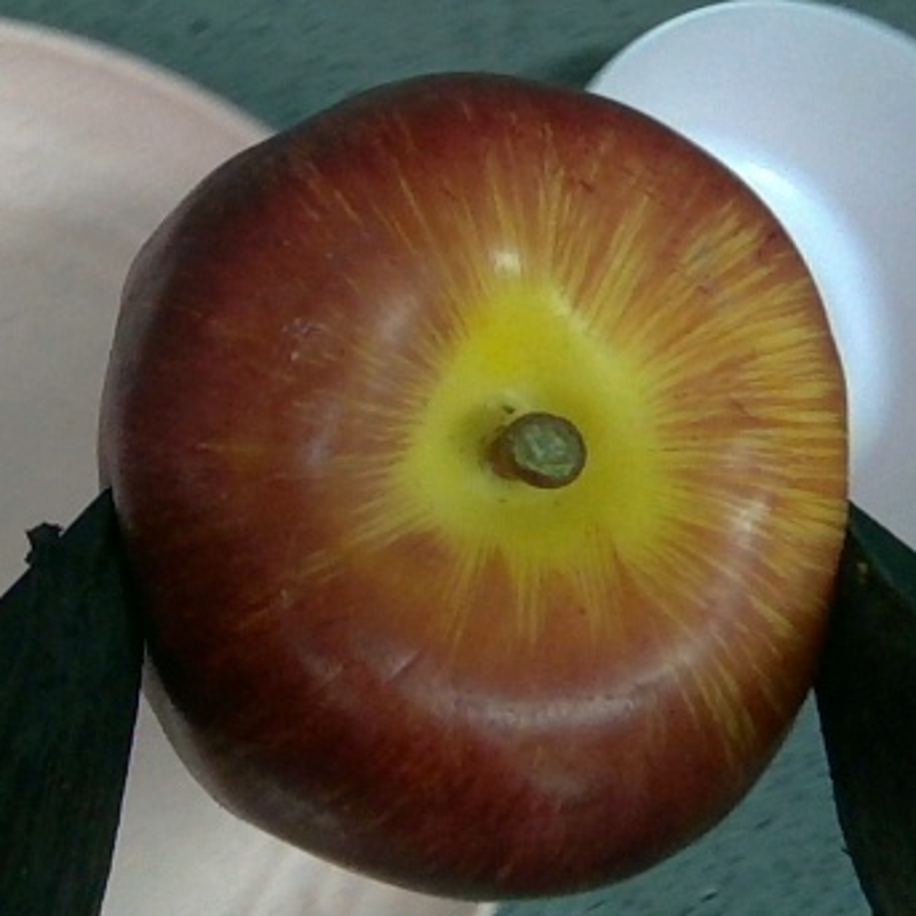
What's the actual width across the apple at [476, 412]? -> I'd estimate 2.5 inches.
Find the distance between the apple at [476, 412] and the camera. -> Roughly 3.4 inches from the viewpoint.
